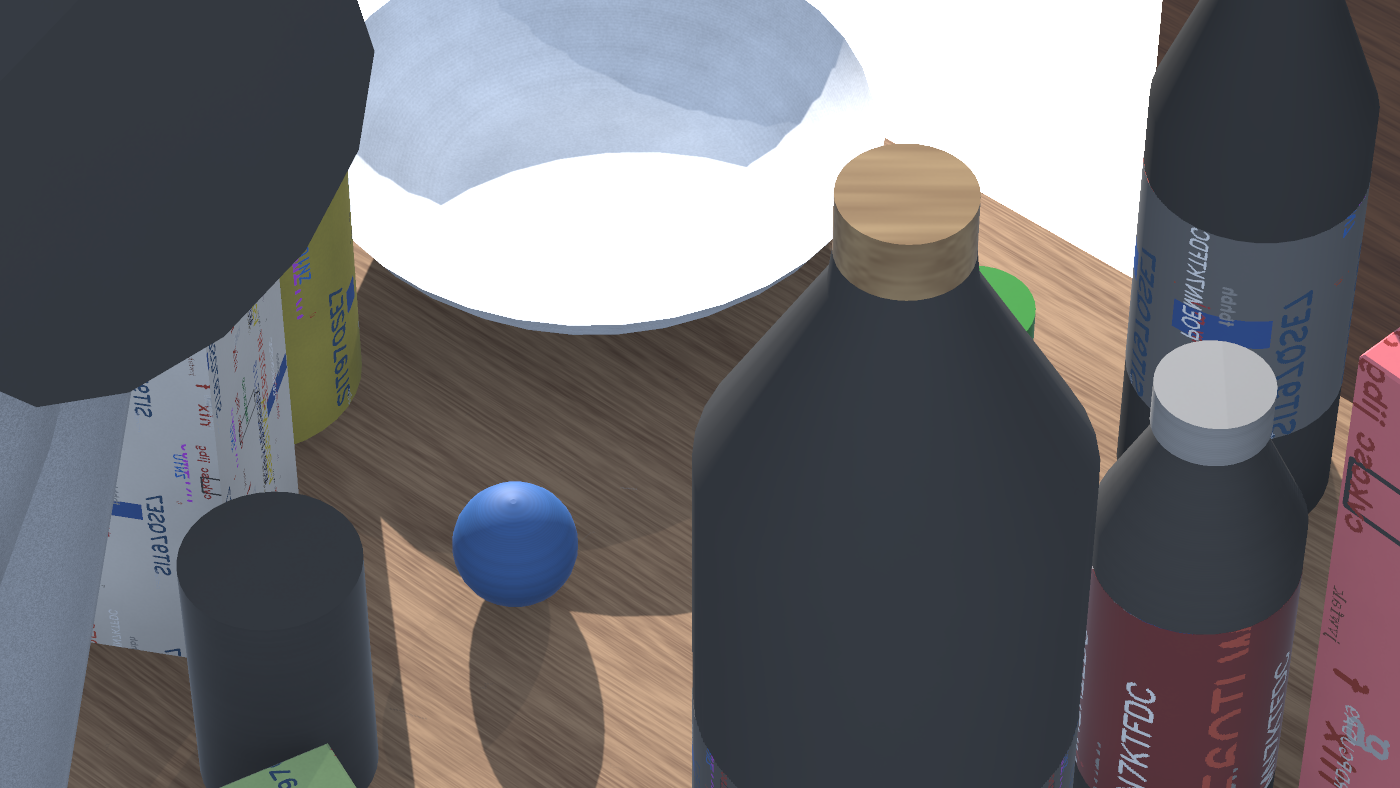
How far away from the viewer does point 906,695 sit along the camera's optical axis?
3.335 ft

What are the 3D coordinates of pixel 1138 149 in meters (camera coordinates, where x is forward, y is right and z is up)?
(2.709, 0.249, 0.139)

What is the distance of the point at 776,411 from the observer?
99.8 centimetres

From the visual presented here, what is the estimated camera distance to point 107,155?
77.2cm

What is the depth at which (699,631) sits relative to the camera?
105.1 centimetres

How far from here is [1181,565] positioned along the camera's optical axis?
45.97 inches

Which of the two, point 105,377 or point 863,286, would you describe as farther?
point 863,286

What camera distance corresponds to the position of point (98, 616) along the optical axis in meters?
1.289

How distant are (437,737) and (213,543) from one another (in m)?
0.095

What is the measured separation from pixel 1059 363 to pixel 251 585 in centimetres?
27.8

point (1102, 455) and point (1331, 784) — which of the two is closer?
point (1331, 784)

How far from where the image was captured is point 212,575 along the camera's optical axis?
1210 mm

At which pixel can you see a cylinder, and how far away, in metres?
[277,637], 1.200 metres

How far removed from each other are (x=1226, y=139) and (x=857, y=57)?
0.211 m

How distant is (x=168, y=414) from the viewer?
122.4 centimetres

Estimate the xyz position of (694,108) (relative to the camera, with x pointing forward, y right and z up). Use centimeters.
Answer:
(144.1, -0.2, 8.6)

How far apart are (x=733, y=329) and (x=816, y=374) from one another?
0.394 meters

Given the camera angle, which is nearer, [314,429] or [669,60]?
[314,429]
